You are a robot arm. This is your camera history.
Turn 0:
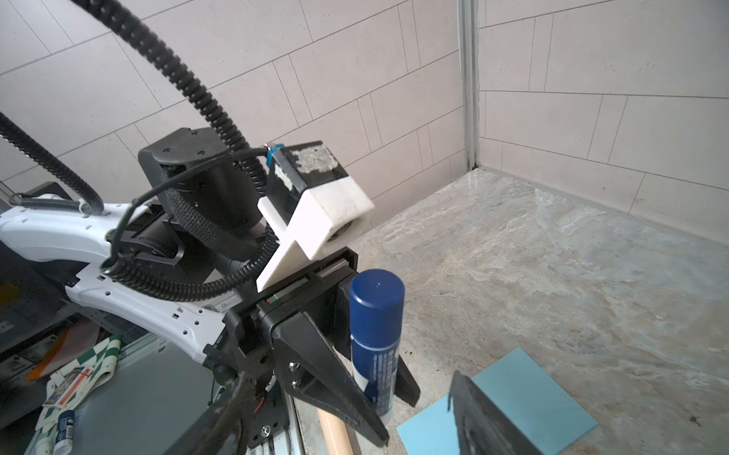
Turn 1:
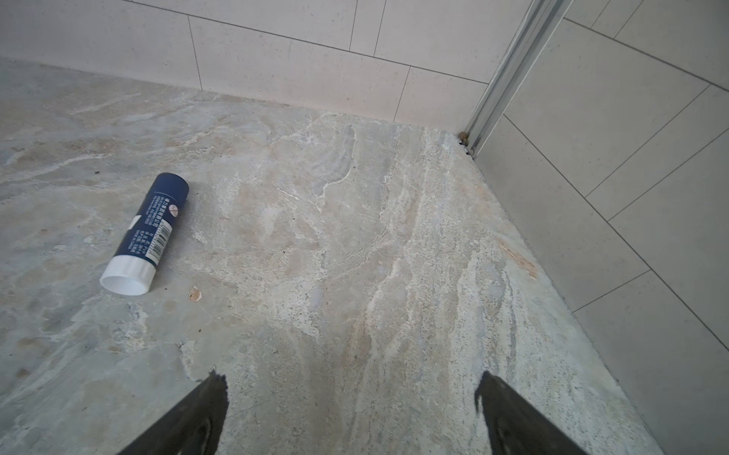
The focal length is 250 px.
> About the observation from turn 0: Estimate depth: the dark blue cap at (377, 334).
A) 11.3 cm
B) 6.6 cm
A
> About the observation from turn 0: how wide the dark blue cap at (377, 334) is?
2.3 cm
